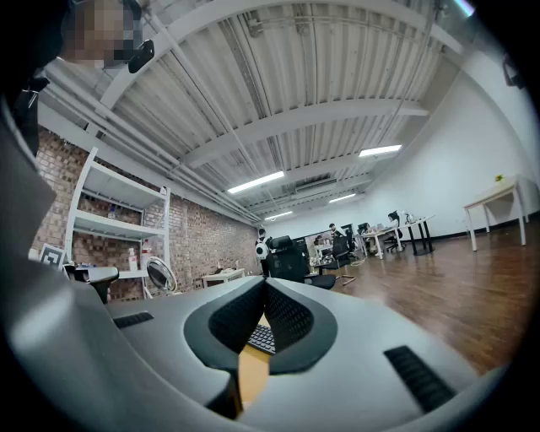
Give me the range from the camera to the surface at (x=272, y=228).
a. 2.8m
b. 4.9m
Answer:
b. 4.9m
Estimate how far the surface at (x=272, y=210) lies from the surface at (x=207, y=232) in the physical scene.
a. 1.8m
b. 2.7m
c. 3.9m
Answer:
b. 2.7m
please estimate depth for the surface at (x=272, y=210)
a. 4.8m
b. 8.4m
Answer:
a. 4.8m
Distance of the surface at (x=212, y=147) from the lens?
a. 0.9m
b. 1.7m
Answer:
b. 1.7m
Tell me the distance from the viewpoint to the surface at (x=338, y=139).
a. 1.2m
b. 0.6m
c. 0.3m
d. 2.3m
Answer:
d. 2.3m
